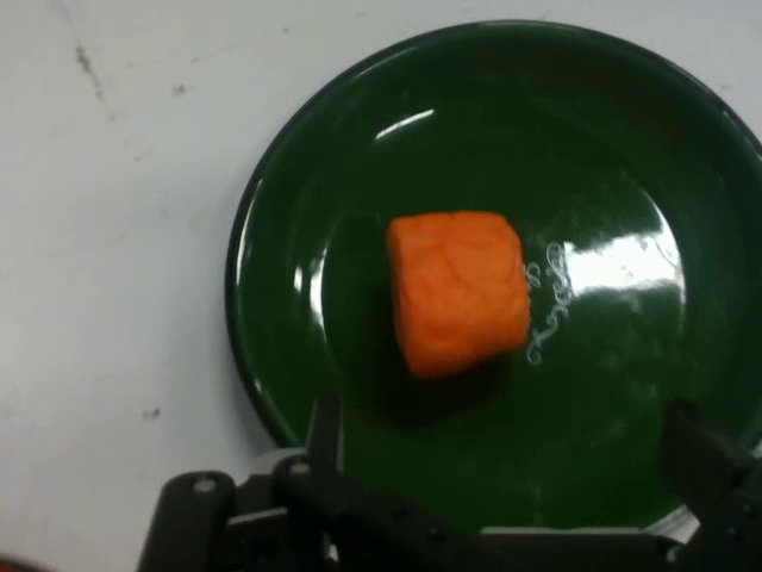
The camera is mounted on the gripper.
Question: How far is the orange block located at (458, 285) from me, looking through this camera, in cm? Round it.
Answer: 26 cm.

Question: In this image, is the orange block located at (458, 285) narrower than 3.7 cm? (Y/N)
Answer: N.

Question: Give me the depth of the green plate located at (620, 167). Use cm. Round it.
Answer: 32 cm.

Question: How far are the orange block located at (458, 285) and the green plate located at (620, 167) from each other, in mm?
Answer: 113 mm.

